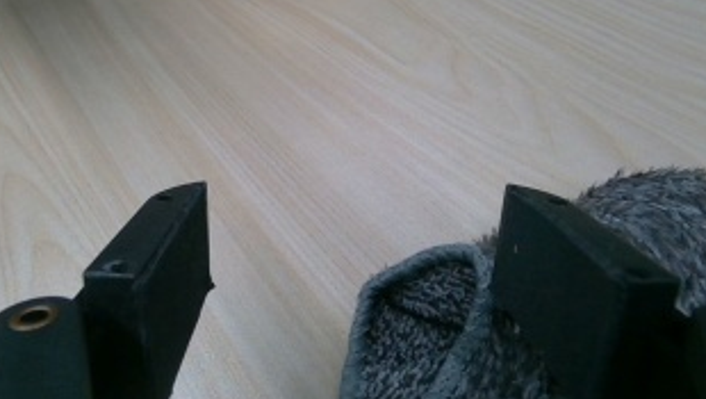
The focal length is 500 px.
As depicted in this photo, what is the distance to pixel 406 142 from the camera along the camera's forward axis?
188mm

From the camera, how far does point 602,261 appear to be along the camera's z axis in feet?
0.241

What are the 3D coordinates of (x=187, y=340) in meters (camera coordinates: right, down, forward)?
(-0.029, 0.024, 0.084)

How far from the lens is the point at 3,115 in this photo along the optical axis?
207mm

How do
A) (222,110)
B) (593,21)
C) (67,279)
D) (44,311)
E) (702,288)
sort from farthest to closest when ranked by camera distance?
(593,21) → (222,110) → (67,279) → (702,288) → (44,311)

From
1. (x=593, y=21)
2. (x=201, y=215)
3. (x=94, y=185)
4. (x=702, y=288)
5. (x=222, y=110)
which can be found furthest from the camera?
(x=593, y=21)

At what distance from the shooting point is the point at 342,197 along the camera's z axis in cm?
17.4

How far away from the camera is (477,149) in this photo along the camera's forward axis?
0.185 m

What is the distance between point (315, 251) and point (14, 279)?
102 millimetres

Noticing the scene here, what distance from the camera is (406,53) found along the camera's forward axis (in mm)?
220

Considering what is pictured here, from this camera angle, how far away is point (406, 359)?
0.438 ft

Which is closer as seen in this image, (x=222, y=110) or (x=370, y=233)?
(x=370, y=233)

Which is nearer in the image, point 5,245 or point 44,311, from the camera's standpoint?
point 44,311

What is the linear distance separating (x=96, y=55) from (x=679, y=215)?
241 millimetres

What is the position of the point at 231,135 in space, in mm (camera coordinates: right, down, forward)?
(-49, -26, 194)

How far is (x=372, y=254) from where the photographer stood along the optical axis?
160 mm

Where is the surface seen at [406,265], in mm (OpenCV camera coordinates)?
(13, 17, 130)

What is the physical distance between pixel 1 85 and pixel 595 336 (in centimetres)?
26.1

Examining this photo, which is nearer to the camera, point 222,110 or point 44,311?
point 44,311

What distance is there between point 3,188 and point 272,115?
110 millimetres

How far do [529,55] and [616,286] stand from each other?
16.7 cm

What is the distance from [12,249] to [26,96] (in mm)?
89

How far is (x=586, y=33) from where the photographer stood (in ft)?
0.734
